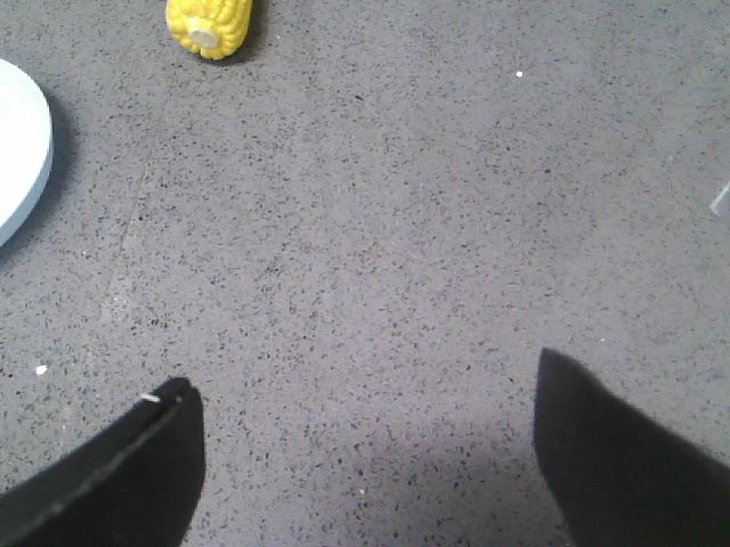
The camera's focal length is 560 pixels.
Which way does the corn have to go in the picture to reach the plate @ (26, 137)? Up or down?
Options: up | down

down

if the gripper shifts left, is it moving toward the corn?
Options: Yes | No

Yes

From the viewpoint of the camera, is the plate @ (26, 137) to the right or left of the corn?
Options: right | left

left

